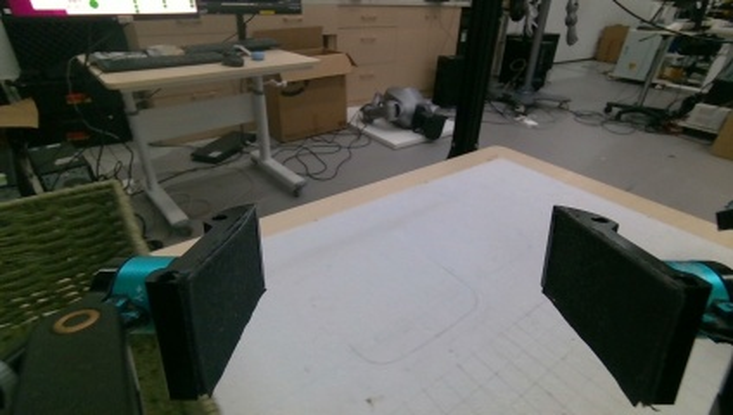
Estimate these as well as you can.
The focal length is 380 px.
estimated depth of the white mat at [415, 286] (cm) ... 39.6
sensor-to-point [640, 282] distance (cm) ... 6.8
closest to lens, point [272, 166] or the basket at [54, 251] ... basket at [54, 251]
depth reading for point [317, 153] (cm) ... 235.4
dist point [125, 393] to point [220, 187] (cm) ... 201.4
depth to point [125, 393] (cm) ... 4.6
